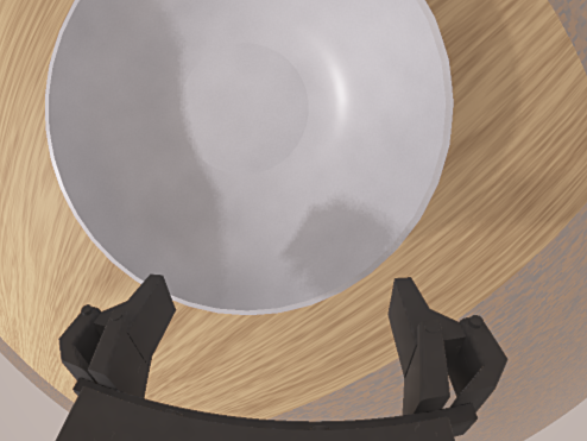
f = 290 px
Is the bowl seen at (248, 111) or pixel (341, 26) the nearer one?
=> pixel (341, 26)
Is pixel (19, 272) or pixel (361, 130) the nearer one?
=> pixel (361, 130)
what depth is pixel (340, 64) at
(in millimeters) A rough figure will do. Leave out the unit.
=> 121
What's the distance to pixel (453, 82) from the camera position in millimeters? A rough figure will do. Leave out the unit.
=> 127
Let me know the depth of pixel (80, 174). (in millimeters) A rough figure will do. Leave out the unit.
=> 120
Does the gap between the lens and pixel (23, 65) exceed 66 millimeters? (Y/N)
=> Y
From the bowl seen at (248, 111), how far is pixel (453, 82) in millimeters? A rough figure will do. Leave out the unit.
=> 111
